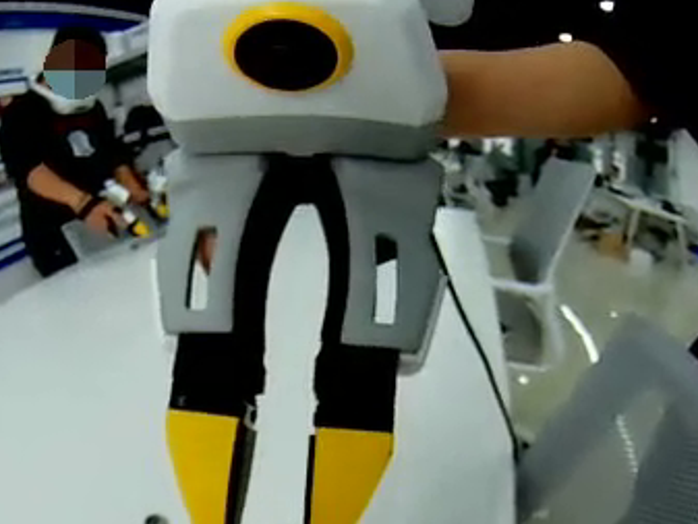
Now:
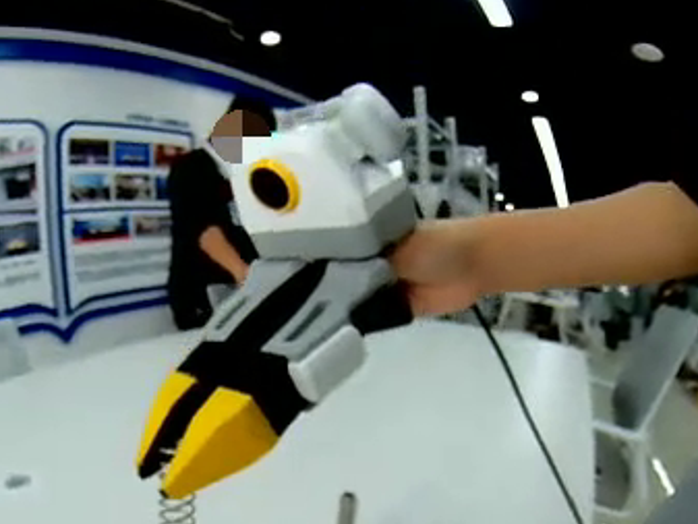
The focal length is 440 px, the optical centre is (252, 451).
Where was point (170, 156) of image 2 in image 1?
[5, 106]
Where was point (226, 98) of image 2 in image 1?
[51, 35]
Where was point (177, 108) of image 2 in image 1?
[7, 57]
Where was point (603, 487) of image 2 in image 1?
[514, 344]
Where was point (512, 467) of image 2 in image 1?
hidden
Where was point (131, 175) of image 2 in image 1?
out of view
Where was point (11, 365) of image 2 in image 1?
out of view
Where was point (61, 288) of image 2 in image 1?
out of view
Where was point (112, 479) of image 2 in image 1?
out of view
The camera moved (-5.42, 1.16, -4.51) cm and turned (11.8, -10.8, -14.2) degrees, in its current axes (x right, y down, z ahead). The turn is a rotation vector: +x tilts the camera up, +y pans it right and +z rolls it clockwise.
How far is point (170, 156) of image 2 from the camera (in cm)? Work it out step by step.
In image 1: (5, 106)
Lens distortion: too large to triangulate
Estimated depth: about 224.1 cm
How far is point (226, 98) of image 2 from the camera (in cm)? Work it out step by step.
In image 1: (51, 35)
Lens distortion: too large to triangulate
Estimated depth: about 235.2 cm
